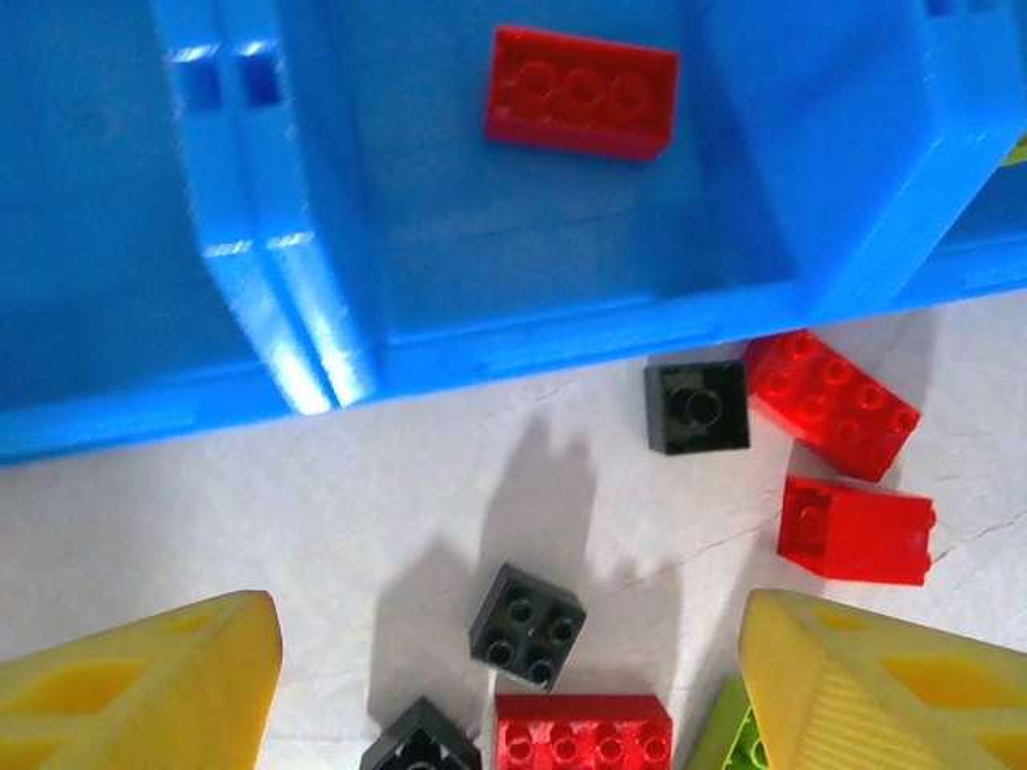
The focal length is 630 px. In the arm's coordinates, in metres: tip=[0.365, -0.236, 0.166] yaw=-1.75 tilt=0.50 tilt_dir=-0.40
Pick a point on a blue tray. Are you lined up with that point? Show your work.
Blue tray: at (268, 220)
Going straight down, the gripper lands at: (461, 495)
Error right in the picture ≈ -0.041 m
Error up in the picture ≈ 0.069 m
Picture right, in the arm's axes = (cos(yaw), sin(yaw)) = (cos(-1.75), sin(-1.75)) = (-0.178, -0.984)
Picture up, in the arm's axes = (-sin(yaw), cos(yaw)) = (0.984, -0.178)
Move = error right * picture right + error up * picture up = -0.041 * (-0.178, -0.984) + 0.069 * (0.984, -0.178) = (0.075, 0.028) m
New position = tip + move = (0.365, -0.236) + (0.075, 0.028) = (0.440, -0.208) m
Distance to move = sqrt(0.075^2 + 0.028^2) = 0.080 m
Lined up (within 0.02 m)? 0.080 >= 0.02, so no
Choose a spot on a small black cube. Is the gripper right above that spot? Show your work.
Small black cube: at (525, 629)
Going straight down, the gripper lands at: (461, 495)
Error right in the picture ≈ 0.021 m
Error up in the picture ≈ -0.045 m
Picture right, in the arm's axes = (cos(yaw), sin(yaw)) = (cos(-1.75), sin(-1.75)) = (-0.178, -0.984)
Picture up, in the arm's axes = (-sin(yaw), cos(yaw)) = (0.984, -0.178)
Move = error right * picture right + error up * picture up = 0.021 * (-0.178, -0.984) + (-0.045) * (0.984, -0.178) = (-0.048, -0.013) m
New position = tip + move = (0.365, -0.236) + (-0.048, -0.013) = (0.317, -0.249) m
Distance to move = sqrt((-0.048)^2 + (-0.013)^2) = 0.050 m
Lined up (within 0.02 m)? 0.050 >= 0.02, so no
